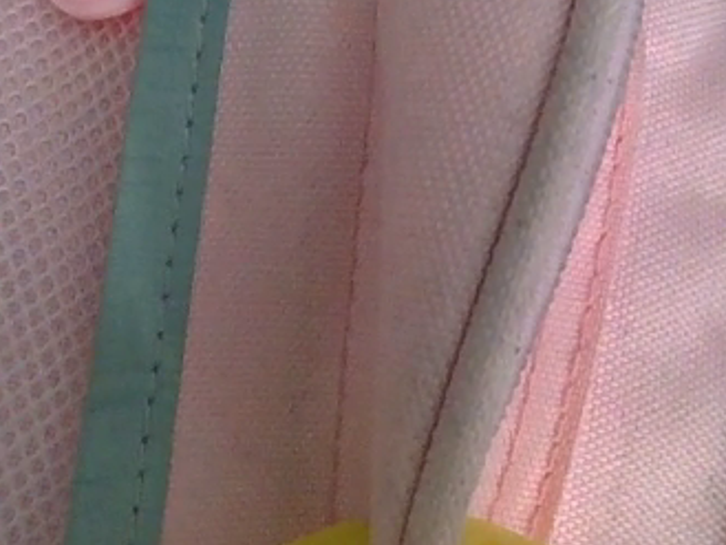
Is the point at x=279, y=385 out past 6 cm from the camera? Reply YES or NO.
YES

please estimate depth for the point at x=351, y=504
Tell me briefly.
Its depth is about 9.5 cm.

How far from the camera would you say the point at x=226, y=171 is? Tell me briefly.
Somewhere near 10.2 cm.

Could you check if the point at x=27, y=365 is closer to the camera than 20 cm? Reply YES or NO.
YES

In this picture, how far from the camera is the point at x=358, y=153? Tell me briefly.
The point at x=358, y=153 sits about 10.1 cm away.

need distance the point at x=144, y=144 to the point at x=226, y=171
Tell me briefly.
They're about 1.0 cm apart.

